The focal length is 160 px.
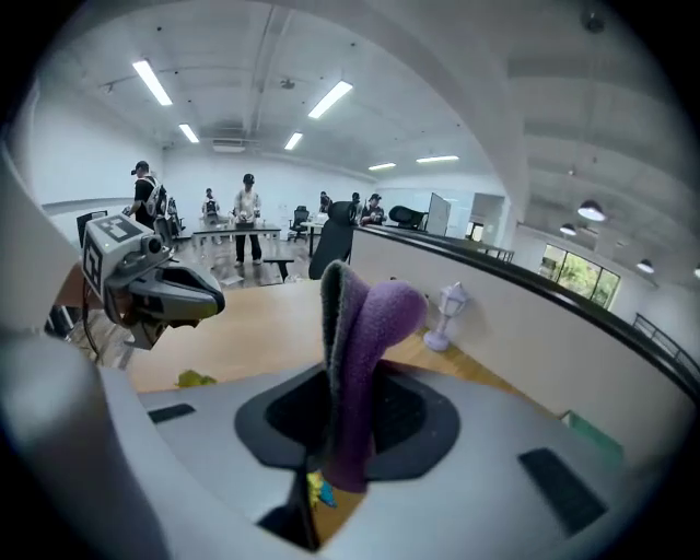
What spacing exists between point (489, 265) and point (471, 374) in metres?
0.281

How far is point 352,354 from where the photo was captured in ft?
0.267

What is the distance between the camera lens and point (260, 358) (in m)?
0.318

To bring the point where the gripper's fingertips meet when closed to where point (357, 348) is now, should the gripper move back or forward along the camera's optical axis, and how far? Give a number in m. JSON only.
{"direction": "back", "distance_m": 0.026}

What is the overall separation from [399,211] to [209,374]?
1369 mm

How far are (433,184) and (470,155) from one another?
4.589ft

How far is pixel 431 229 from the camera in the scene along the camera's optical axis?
309.9 centimetres

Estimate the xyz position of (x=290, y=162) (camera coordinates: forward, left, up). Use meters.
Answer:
(4.513, 1.896, 3.673)

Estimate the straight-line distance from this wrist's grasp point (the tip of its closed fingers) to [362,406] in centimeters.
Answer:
3.7

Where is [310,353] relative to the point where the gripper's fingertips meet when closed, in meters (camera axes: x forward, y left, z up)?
(0.251, 0.085, -0.128)

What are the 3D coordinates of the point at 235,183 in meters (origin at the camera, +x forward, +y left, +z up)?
(3.935, 3.378, 2.776)

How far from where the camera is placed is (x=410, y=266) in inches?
20.89

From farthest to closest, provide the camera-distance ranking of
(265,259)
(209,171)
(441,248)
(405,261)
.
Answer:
(209,171) → (265,259) → (405,261) → (441,248)

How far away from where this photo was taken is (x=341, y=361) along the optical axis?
0.082 m

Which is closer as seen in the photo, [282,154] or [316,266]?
[316,266]

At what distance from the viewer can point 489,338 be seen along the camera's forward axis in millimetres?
333

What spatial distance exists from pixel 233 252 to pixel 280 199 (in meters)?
2.337

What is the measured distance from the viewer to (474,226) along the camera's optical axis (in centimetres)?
366.5

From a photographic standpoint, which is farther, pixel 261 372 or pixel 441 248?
pixel 441 248

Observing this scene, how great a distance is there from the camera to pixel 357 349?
0.080m

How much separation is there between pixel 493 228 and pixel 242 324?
5010mm

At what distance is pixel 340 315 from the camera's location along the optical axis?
8.1cm

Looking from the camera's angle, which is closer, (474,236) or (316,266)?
(316,266)

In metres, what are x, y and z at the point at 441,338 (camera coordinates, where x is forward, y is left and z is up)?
(0.412, -0.259, -0.175)

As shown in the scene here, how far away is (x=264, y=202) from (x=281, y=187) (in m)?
0.748

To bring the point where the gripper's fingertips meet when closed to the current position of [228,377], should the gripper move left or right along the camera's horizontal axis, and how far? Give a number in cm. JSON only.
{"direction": "left", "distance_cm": 23.4}

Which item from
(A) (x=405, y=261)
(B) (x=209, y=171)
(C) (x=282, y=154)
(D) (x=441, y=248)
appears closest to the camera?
(D) (x=441, y=248)
